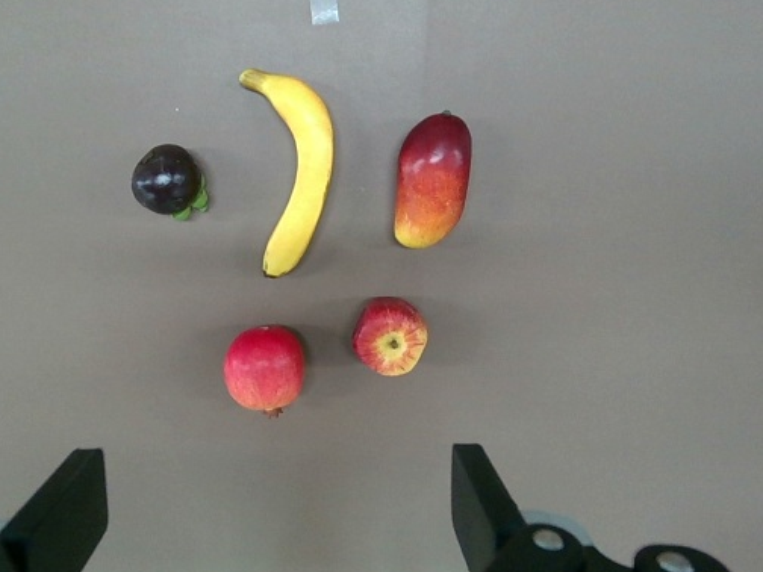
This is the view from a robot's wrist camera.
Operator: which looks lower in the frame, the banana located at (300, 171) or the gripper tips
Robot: the gripper tips
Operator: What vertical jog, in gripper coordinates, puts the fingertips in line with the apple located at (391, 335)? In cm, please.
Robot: 5.6 cm down
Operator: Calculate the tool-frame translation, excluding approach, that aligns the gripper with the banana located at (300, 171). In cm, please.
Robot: 0.8 cm to the left, 9.0 cm up
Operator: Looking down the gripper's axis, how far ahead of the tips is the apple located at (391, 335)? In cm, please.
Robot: 35.9 cm
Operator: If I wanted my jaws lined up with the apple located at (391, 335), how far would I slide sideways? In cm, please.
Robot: 7.4 cm to the right
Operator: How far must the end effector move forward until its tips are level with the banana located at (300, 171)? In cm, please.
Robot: 38.1 cm
